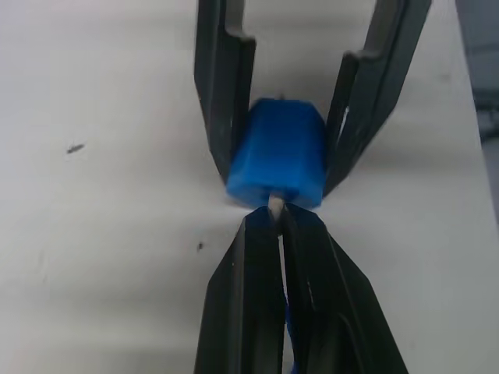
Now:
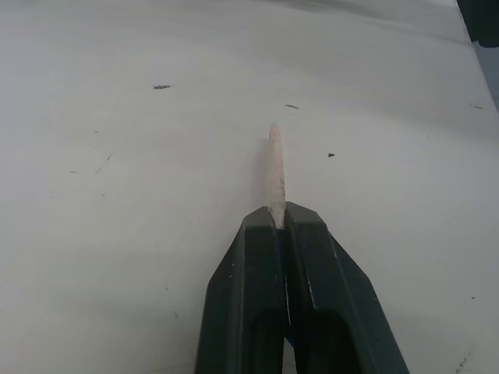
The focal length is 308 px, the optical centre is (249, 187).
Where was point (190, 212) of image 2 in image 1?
[130, 300]
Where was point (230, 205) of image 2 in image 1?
[166, 286]
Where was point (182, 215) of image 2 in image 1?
[123, 305]
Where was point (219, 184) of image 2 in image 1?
[153, 261]
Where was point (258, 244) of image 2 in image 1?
on the gripper
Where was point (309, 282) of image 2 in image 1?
on the gripper
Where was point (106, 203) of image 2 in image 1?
[53, 303]
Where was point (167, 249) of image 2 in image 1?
[115, 346]
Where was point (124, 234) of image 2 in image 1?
[75, 335]
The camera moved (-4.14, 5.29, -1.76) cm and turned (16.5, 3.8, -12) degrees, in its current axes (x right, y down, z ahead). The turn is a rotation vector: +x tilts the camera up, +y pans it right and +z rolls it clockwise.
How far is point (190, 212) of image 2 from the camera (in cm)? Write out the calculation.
In image 1: (130, 300)
Lens distortion: small
Without the rotation = (130, 300) rotated by (-16.5, -3.8, 12) degrees = (49, 384)
Disparity in y = 384 − 212 = 172 px
Pixels from centre = 384 − 187 = 197 px
Depth = (focal length × move down − pixels from centre × move ahead) / disparity = (308 × 5.29 − 197 × (-1.76)) / 172 = (1629.32 − (-346.72)) / 172 = 1976.04 / 172 = 11.5 cm
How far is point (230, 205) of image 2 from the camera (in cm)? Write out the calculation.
In image 1: (166, 286)
Lens distortion: small
Without the rotation = (166, 286) rotated by (-16.5, -3.8, 12) degrees = (97, 374)
Disparity in y = 374 − 205 = 169 px
Pixels from centre = 374 − 187 = 187 px
Depth = (focal length × move down − pixels from centre × move ahead) / disparity = (308 × 5.29 − 187 × (-1.76)) / 169 = (1629.32 − (-329.12)) / 169 = 1958.44 / 169 = 11.6 cm
